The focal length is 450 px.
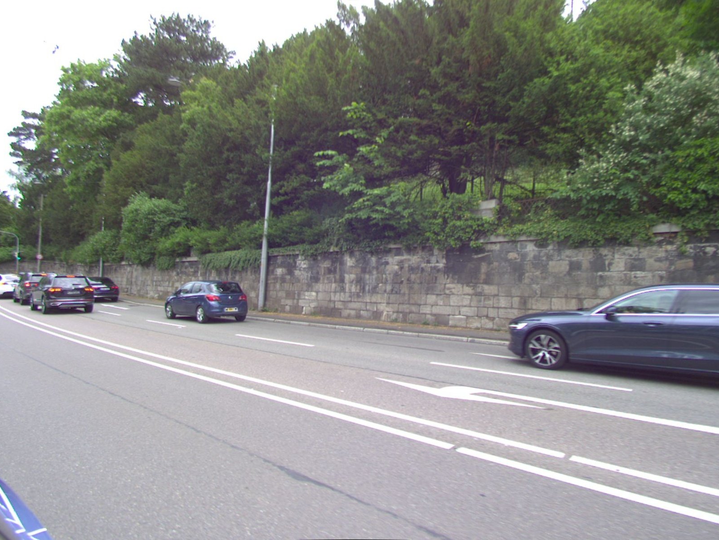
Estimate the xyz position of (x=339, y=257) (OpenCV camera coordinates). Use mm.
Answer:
(-719, -427, 15956)

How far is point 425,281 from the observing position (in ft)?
44.1

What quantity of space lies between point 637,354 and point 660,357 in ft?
0.97

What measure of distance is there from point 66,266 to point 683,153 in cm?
5587

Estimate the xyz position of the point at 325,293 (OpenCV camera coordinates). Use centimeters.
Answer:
(-125, 84, 1635)

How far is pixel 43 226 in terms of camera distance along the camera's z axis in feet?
167

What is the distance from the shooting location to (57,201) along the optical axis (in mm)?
47263

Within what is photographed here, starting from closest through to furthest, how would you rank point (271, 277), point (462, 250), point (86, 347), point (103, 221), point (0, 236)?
point (86, 347) → point (462, 250) → point (271, 277) → point (103, 221) → point (0, 236)

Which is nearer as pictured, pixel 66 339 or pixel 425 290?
pixel 66 339

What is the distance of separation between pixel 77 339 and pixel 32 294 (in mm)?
12171

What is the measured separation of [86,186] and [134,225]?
21.5 meters

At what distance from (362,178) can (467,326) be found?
542 centimetres

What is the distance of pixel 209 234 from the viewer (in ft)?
81.6

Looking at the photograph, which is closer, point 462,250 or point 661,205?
point 661,205

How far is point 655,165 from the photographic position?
33.7 feet

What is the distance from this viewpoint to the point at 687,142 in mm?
8973

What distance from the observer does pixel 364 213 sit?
13.9 meters

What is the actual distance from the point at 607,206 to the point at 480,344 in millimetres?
4174

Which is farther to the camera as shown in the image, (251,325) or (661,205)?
(251,325)

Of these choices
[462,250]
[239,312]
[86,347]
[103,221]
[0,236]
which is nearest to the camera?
[86,347]

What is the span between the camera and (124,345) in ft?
33.0

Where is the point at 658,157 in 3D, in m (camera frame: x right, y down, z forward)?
(6.10, -2.24, 9.19)

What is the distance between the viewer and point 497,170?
41.6 feet
